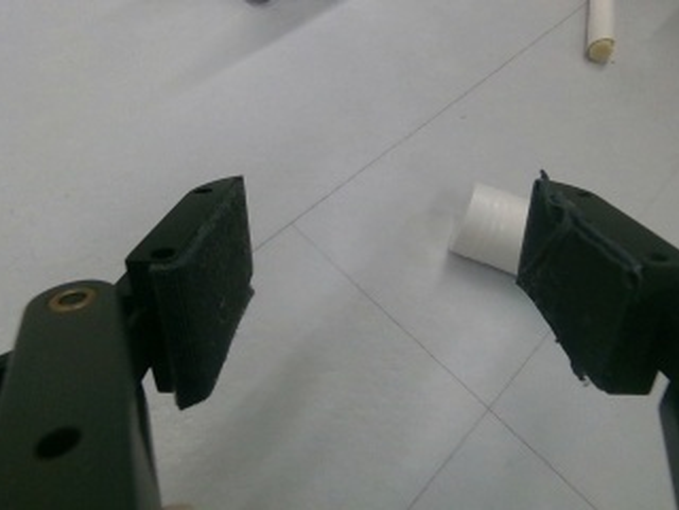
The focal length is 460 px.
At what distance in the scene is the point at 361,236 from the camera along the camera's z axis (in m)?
0.17

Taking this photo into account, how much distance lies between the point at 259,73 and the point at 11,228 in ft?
0.38

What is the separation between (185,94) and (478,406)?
16.9 centimetres

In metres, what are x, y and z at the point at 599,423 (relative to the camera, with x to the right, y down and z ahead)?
(0.080, 0.052, 0.139)

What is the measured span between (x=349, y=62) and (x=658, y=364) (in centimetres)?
18.2

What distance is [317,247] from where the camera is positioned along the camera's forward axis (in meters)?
0.16

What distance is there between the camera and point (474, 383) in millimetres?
143

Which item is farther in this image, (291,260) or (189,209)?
(291,260)

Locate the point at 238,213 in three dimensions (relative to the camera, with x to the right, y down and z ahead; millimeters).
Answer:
(-22, -9, 101)

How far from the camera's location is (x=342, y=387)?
0.14 metres

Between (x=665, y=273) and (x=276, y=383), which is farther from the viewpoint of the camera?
(x=276, y=383)

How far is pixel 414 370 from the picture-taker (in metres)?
0.14

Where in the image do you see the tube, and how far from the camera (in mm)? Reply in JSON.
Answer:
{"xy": [489, 224], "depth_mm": 149}

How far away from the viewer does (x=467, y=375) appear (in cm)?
14.4

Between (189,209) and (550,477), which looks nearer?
(189,209)

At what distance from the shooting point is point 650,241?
0.08 metres

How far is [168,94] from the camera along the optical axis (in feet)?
0.65

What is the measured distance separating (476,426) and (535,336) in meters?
0.04
